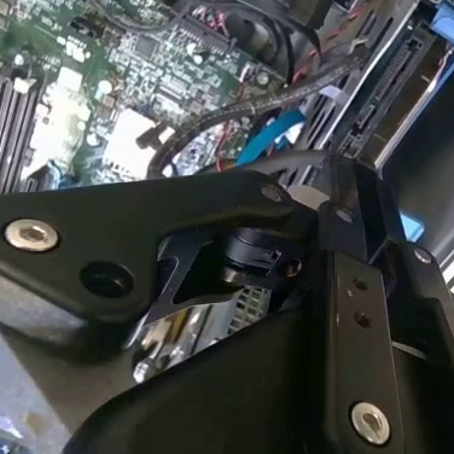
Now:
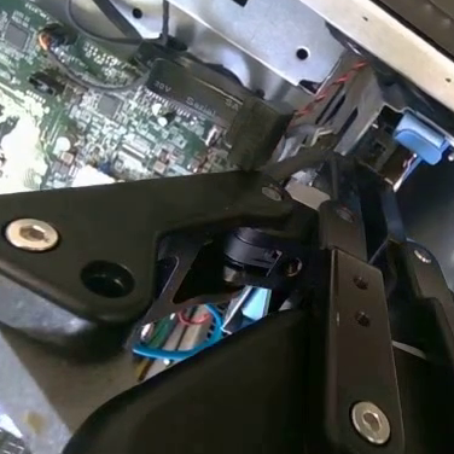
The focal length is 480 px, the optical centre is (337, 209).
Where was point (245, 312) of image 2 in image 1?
hidden
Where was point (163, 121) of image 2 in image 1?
[198, 60]
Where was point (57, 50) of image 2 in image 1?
out of view
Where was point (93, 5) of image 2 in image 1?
out of view
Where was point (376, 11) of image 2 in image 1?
out of view
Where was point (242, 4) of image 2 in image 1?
out of view
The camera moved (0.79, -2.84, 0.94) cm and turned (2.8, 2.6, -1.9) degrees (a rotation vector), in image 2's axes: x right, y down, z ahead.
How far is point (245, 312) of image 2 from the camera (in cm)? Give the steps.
Same point in image 1: hidden, so can't triangulate
Depth ≈ 18.0 cm
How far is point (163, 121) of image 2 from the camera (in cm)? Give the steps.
Same point in image 1: (198, 60)
Lens distortion: small
With the camera's turn undone = (198, 60) rotated by (-2.8, -2.6, 1.9) degrees = (181, 79)
Parallax in y = 79 - 121 = -42 px
Pixels from centre = 79 - 209 = -130 px
Depth = (focal length * move down - pixels from centre * move ahead) / parallax = (480 * (-2.84) - (-130) * 0.94) / (-42) = (-1363.2 - (-122.2)) / (-42) = -1241 / (-42) = 29.5 cm
